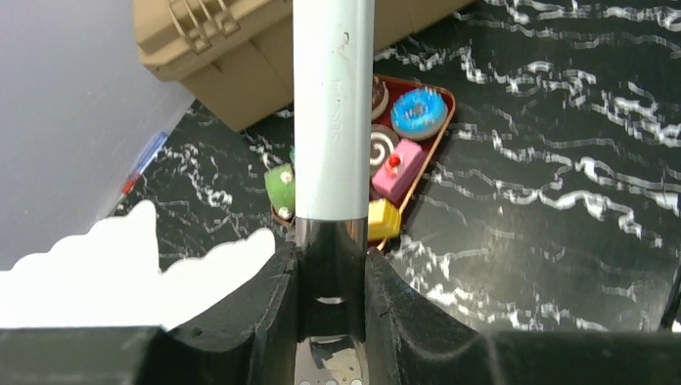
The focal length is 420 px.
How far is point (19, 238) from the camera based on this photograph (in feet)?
1.987

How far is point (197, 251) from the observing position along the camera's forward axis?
579mm

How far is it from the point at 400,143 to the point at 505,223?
148mm

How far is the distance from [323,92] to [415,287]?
0.373 m

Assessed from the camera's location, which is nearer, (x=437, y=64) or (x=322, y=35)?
(x=322, y=35)

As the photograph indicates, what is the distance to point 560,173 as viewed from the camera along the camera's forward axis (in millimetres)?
456

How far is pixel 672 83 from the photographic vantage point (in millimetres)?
457

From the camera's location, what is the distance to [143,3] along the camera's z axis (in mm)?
497

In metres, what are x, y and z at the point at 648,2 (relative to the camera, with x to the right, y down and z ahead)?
(0.372, -0.230, 0.513)

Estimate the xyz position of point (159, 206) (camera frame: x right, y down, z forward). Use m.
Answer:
(-0.277, 0.022, 0.646)

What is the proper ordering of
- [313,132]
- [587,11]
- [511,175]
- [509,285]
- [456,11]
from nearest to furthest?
1. [313,132]
2. [509,285]
3. [511,175]
4. [587,11]
5. [456,11]

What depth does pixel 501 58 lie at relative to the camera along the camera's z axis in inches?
21.67

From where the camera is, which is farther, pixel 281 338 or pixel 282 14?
pixel 282 14

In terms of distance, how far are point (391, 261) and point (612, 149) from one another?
264 mm

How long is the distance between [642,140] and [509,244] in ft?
0.584

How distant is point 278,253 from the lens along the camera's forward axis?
13.3 centimetres

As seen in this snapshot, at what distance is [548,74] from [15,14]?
66.5 cm

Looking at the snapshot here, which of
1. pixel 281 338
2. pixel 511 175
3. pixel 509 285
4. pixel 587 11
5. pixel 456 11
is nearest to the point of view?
pixel 281 338

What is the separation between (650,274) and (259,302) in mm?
424

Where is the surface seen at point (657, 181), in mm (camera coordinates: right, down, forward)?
(316, -11, 419)

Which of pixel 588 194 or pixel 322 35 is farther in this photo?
pixel 588 194

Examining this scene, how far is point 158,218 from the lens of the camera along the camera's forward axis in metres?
0.634

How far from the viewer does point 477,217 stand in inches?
18.32
